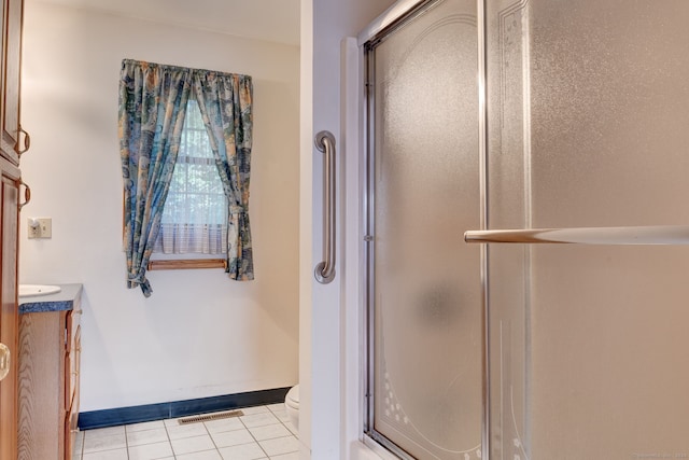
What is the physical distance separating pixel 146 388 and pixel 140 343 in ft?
0.93

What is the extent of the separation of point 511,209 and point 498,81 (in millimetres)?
318

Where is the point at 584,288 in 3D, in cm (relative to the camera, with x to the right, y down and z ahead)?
(48, 12, 93)

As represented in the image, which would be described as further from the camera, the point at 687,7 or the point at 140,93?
the point at 140,93

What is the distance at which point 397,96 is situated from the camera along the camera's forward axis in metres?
1.54

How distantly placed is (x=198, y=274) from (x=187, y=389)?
2.42 feet

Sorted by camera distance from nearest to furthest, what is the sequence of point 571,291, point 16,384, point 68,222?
point 571,291 < point 16,384 < point 68,222

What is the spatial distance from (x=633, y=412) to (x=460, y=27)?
40.0 inches

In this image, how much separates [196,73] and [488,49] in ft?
7.53

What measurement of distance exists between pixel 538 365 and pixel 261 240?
7.82 ft

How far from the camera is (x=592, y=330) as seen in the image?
2.97ft

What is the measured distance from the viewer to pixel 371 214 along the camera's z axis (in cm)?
166

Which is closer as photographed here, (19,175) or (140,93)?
(19,175)

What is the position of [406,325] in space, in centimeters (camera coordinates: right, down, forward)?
(20, 31, 148)

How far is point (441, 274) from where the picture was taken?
4.35ft

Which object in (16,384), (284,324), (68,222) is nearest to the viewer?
(16,384)

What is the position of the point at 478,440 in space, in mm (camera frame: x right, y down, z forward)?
(340, 533, 1166)

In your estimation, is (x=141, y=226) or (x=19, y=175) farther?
(x=141, y=226)

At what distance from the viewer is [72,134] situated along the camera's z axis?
2.72 meters

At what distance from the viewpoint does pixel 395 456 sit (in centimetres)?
148

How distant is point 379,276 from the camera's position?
1.62 m

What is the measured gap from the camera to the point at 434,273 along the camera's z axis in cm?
135

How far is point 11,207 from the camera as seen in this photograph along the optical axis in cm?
140
